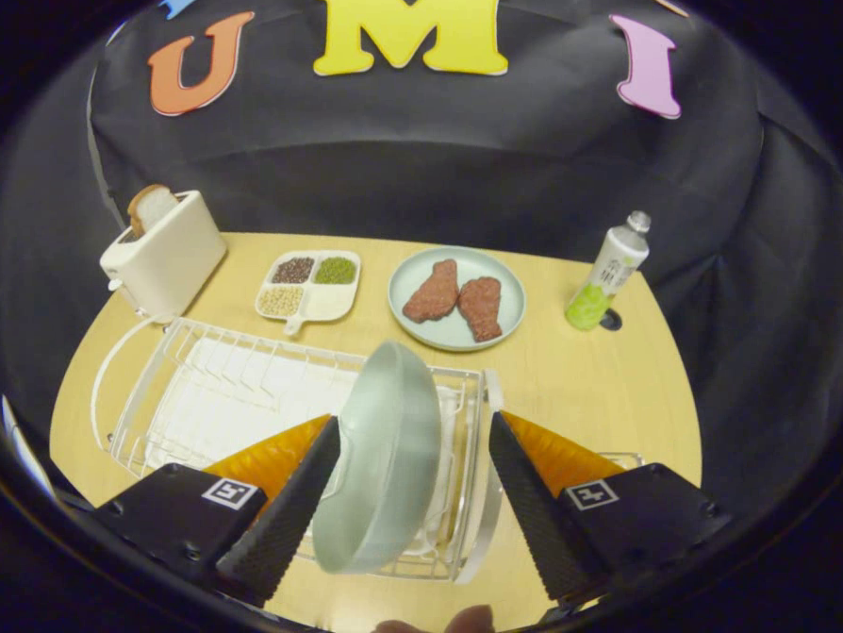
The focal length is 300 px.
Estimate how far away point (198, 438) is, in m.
0.27
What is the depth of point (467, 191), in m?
0.57
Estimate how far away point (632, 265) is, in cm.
31.2
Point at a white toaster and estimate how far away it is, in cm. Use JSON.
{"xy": [170, 252], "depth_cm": 35.1}
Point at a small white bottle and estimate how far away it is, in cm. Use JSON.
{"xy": [626, 249], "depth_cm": 30.6}
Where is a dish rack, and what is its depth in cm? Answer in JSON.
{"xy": [228, 386], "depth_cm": 33.1}
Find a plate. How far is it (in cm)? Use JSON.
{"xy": [446, 334], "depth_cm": 41.6}
